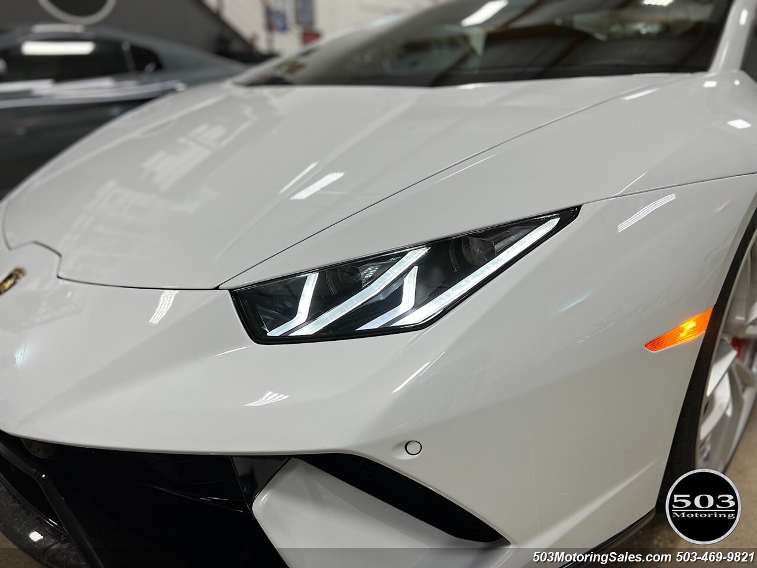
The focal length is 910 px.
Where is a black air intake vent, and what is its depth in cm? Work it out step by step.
Pixel: (405, 496)
Endpoints: (300, 457), (508, 543)
Size in pixels = √((508 − 300)² + (543 − 457)²) = 225 px
True size ≈ 30.8 cm
Distance = focal length × true size / size in pixels = 910 × 30.8 / 225 = 124.6 cm
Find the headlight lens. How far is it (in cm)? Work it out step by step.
Pixel: (388, 286)
Endpoints: (245, 326), (572, 219)
Size in pixels = √((572 − 245)² + (326 − 219)²) = 344 px
True size ≈ 47.9 cm
Distance = focal length × true size / size in pixels = 910 × 47.9 / 344 = 126.7 cm
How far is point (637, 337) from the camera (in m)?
1.285
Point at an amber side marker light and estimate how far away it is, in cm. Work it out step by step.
Pixel: (681, 332)
Endpoints: (649, 349), (711, 313)
Size in pixels = √((711 − 649)² + (349 − 313)²) = 72 px
True size ≈ 10.8 cm
Distance = focal length × true size / size in pixels = 910 × 10.8 / 72 = 136.5 cm
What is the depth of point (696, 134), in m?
1.415
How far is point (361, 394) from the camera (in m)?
1.171
